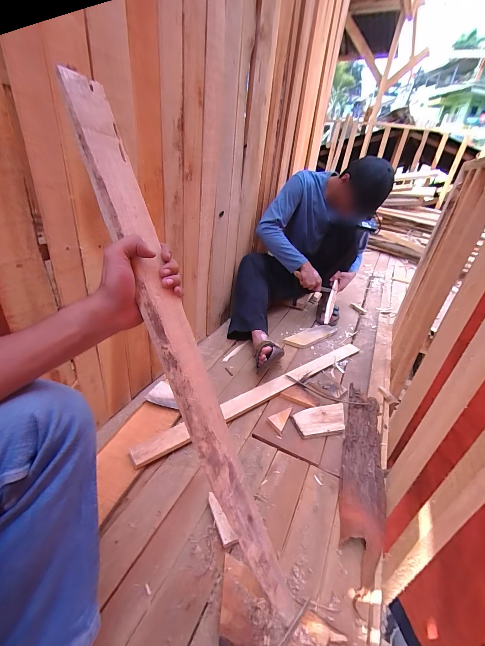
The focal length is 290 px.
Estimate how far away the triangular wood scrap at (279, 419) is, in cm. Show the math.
Endpoints: (291, 407), (279, 435)
Actual span ≈ 9.3 cm
Apparent span = √((291 − 279)² + (435 − 407)²) = 30 px
Distance from the camera = focal length × actual span / apparent span = 290 × 9.3 / 30 = 89.9 cm
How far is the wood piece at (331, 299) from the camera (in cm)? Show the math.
Endpoints: (336, 279), (325, 324)
Actual span ≈ 20.7 cm
Apparent span = √((336 − 325)² + (324 − 279)²) = 46 px
Distance from the camera = focal length × actual span / apparent span = 290 × 20.7 / 46 = 130.5 cm
